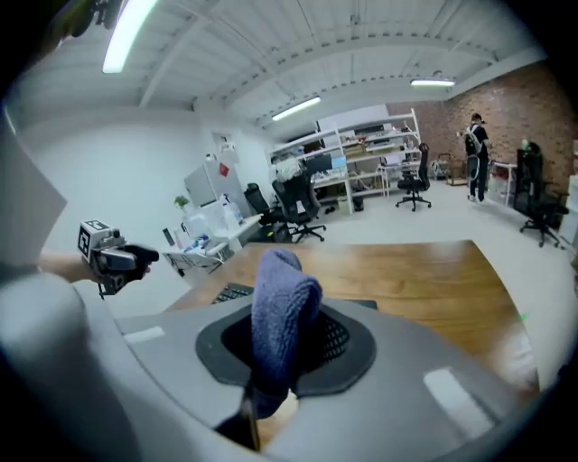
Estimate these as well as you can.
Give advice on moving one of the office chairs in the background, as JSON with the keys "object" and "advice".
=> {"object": "black office chair", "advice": "Push it gently by the backrest so it rolls on its wheels, and keep it clear of the desks."}
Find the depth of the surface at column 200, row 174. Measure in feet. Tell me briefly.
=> 4.6 feet, roughly.
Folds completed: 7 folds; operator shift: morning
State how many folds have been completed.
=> 7 folds
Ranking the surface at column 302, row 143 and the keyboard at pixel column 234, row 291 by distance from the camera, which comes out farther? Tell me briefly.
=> The surface at column 302, row 143 lies farther out.
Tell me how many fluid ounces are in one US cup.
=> One US cup holds 8 US fluid ounces.
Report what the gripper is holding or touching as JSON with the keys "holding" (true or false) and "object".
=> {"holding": true, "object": "blue-grey cloth"}
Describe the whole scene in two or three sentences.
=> A wrist or hand-held camera looks across a wooden table in a bright, white-walled room with a brick wall on one side. Office chairs, desks and a loaded shelving unit stand in the background, and a person in dark clothes is standing towards the right. Another gripper-like device is held out at the left.
